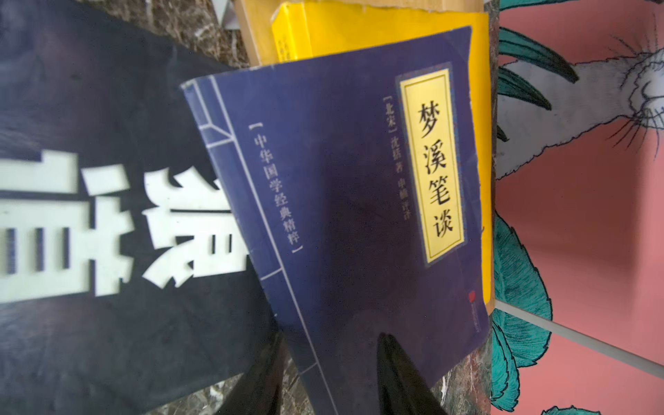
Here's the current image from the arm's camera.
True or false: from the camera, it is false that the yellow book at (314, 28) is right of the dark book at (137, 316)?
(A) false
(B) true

(A)

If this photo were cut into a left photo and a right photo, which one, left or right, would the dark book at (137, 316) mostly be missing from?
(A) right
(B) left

(A)

